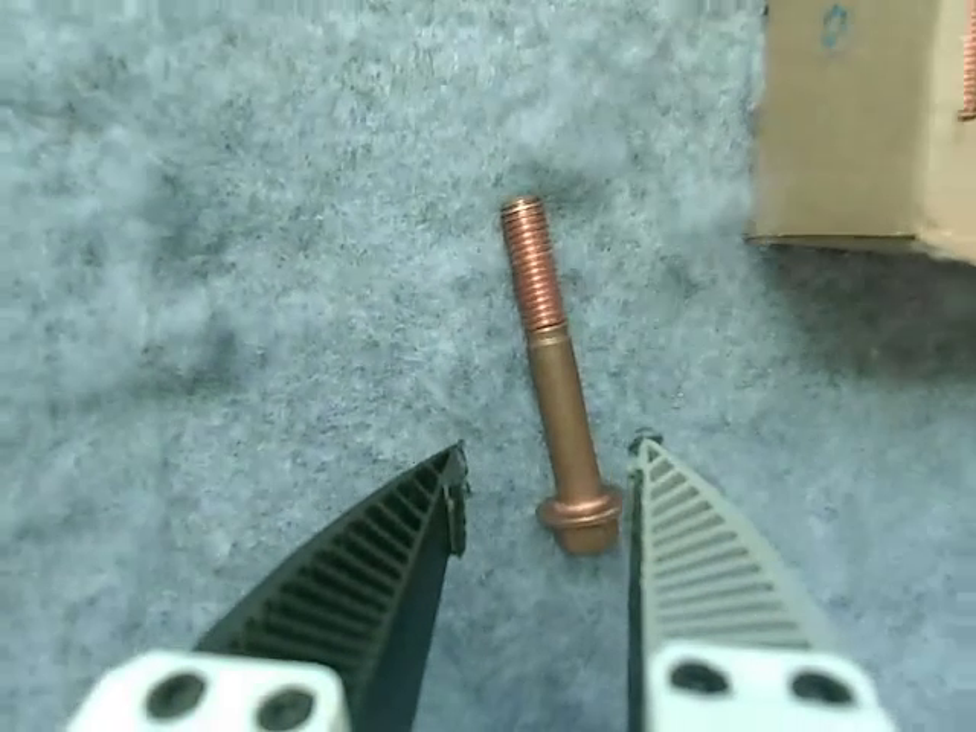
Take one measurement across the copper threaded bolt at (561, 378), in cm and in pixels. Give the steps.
Physical span ≈ 7.5 cm
Endpoints: (538, 198), (585, 552)
Apparent span = √((585 - 538)² + (552 - 198)²) = 357 px
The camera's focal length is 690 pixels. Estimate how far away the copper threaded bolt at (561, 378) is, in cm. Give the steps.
Depth = focal length × physical span / apparent span = 690 × 7.5 / 357 = 14.5 cm
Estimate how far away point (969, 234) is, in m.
0.109
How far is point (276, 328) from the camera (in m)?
0.140
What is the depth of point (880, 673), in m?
0.179
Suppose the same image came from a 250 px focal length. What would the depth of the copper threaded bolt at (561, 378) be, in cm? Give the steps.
Depth = focal length × physical span / apparent span = 250 × 7.5 / 357 = 5.3 cm
